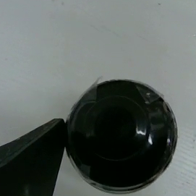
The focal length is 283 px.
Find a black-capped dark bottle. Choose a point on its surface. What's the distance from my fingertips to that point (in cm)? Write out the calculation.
Where the fingertips would meet: pixel (131, 125), depth ≈ 14.9 cm
Black-capped dark bottle: pixel (121, 134), depth ≈ 13.4 cm
Forward = object depth − fingertip depth = 13.4 − 14.9 = -1.5 cm
Right of the fingertips ≈ -0.4 cm
Down from the fingertips ≈ 0.3 cm
Straight-line distance = √(forward² + right² + down²) = √((-1.5)² + (-0.4)² + 0.3²) = 1.6 cm
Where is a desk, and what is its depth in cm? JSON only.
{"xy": [130, 4], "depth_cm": 27.8}
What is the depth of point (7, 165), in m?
0.089
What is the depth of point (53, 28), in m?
0.268
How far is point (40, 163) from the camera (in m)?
0.116
